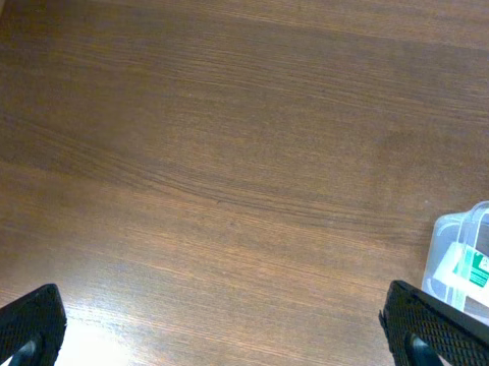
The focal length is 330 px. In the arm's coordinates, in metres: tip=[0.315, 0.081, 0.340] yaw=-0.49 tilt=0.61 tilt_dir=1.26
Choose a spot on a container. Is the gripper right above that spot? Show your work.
Container: at (474, 278)
Where the gripper would land: (259, 246)
Error right in the picture ≈ 0.245 m
Error up in the picture ≈ -0.032 m
Picture right, in the arm's axes = (cos(yaw), sin(yaw)) = (cos(-0.49), sin(-0.49)) = (0.882, -0.471)
Picture up, in the arm's axes = (-sin(yaw), cos(yaw)) = (0.471, 0.882)
Move = error right * picture right + error up * picture up = 0.245 * (0.882, -0.471) + (-0.032) * (0.471, 0.882) = (0.201, -0.144) m
Target = tip + move = (0.315, 0.081) + (0.201, -0.144) = (0.516, -0.063) m
Distance to move = sqrt(0.201^2 + (-0.144)^2) = 0.247 m
Lined up (within 0.02 m)? 0.247 >= 0.02, so no
